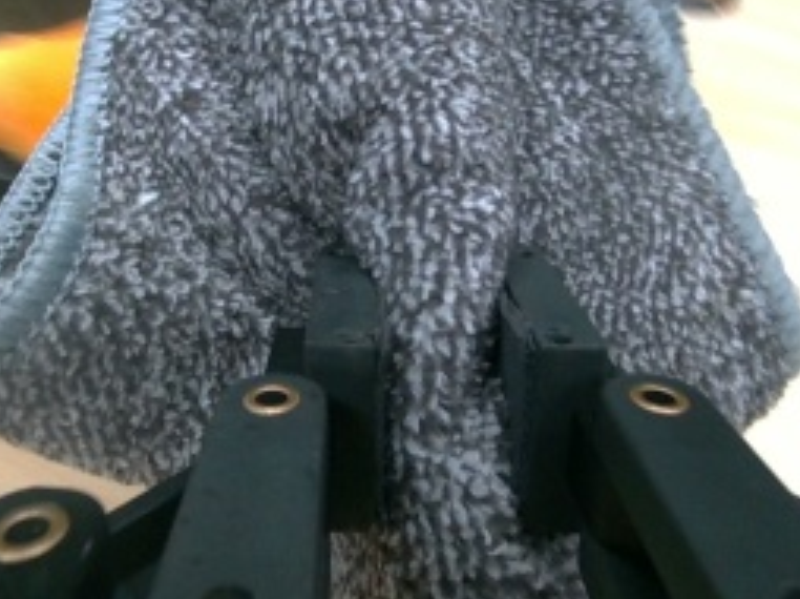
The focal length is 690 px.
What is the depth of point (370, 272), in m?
0.089
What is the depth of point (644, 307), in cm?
10.5
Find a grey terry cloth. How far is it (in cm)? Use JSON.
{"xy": [382, 74], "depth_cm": 8.8}
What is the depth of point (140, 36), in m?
0.091
